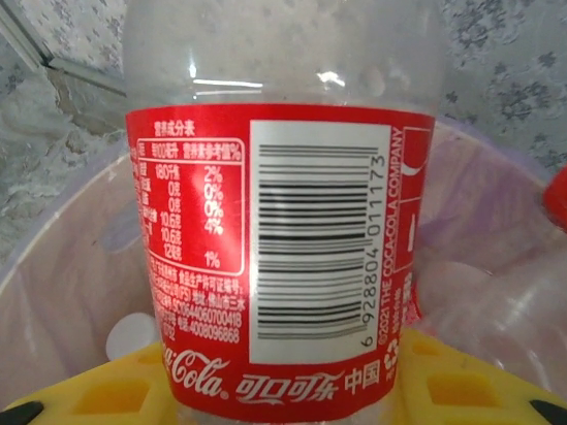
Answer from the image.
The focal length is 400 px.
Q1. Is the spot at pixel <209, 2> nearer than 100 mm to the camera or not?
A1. Yep.

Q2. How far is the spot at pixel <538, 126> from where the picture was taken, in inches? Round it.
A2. Depth: 15 in.

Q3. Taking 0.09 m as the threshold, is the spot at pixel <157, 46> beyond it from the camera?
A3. Nope.

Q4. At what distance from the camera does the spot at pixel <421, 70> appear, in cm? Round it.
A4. I'd estimate 6 cm.

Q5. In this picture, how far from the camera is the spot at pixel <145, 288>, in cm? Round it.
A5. About 25 cm.

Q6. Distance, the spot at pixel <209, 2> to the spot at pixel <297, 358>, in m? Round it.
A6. ~0.05 m

